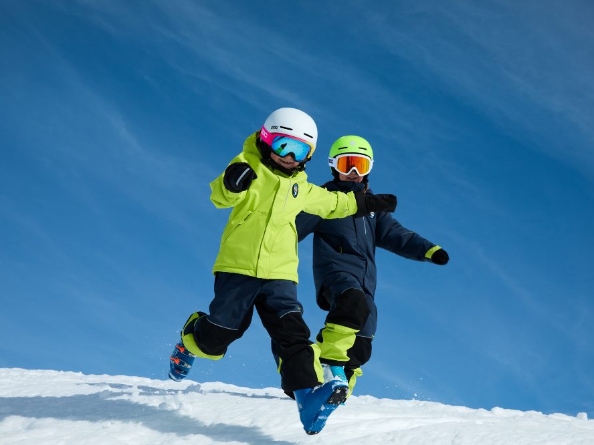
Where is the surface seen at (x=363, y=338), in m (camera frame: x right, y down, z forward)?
(0.63, 1.10, 5.67)

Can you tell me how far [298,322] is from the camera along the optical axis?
13.8 feet

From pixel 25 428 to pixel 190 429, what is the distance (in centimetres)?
116

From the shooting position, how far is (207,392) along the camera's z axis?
6.20 m

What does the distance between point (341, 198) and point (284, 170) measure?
72cm

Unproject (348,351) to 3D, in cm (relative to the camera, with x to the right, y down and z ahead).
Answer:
(49, 121, 560)

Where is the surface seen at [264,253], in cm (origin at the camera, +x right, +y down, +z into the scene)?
(-23, 22, 428)

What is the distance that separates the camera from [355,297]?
5.29 meters

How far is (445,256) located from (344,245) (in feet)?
3.25

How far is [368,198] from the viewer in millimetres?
5076

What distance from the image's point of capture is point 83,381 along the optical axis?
21.9 feet

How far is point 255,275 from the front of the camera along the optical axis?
4.24 metres

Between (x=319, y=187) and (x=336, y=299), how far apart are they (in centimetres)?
114

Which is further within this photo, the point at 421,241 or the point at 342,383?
the point at 421,241

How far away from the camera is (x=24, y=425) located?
427cm

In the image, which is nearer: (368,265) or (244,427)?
(244,427)

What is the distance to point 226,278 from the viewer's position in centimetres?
438

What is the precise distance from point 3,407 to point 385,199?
3484 millimetres

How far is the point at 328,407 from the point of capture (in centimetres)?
387

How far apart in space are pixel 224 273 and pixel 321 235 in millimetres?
1684

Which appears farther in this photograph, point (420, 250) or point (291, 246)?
point (420, 250)
